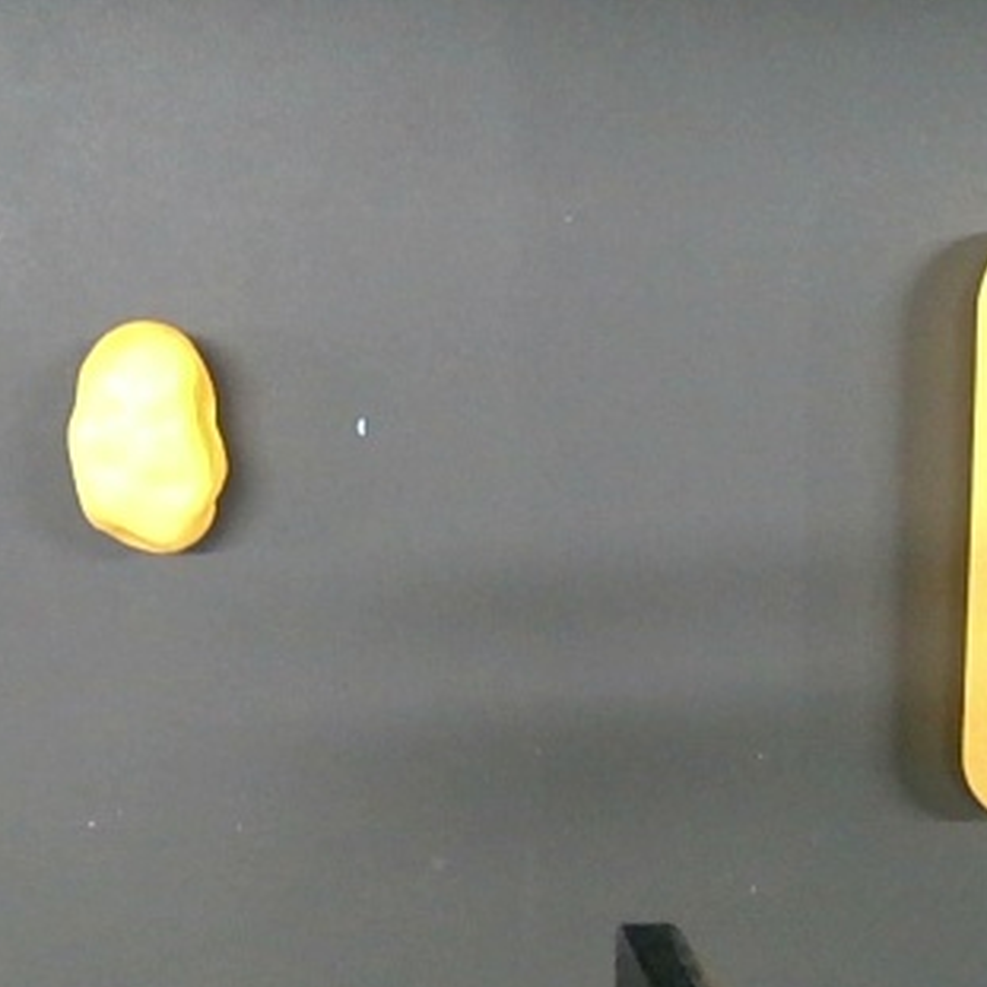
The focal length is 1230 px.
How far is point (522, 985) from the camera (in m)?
0.583
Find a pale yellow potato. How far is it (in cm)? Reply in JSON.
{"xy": [150, 464], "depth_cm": 48.9}
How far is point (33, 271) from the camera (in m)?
0.520
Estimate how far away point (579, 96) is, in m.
0.508
